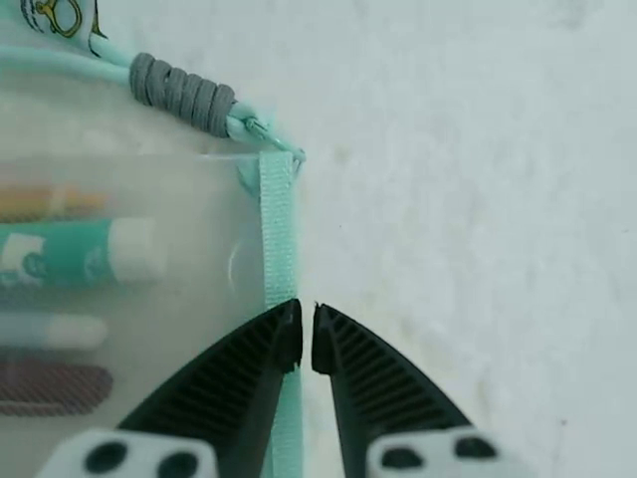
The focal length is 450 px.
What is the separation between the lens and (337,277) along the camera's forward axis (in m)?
0.184

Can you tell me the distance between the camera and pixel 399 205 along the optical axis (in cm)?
19.1

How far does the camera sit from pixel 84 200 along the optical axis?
6.29 inches

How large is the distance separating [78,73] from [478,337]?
192 millimetres

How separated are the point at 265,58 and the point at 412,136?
0.233 feet

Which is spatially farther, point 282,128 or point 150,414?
point 282,128

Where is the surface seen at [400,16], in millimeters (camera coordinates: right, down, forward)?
(32, -99, 201)

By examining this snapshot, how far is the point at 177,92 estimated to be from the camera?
170 mm

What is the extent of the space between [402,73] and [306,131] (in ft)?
0.169

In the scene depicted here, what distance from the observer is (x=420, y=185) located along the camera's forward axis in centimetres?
19.3

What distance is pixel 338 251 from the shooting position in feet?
0.606

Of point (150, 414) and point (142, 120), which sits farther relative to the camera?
point (142, 120)

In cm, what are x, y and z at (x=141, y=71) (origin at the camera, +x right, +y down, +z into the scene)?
(-7.0, -6.3, 16.9)

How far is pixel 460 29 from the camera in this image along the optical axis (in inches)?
8.01

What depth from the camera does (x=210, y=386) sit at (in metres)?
0.095

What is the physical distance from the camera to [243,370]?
101 millimetres

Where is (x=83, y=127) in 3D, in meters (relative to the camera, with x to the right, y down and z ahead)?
(-0.094, -0.043, 0.172)

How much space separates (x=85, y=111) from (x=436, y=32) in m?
0.152

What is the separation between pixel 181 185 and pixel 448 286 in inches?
4.51

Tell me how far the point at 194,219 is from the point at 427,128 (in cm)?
10.6
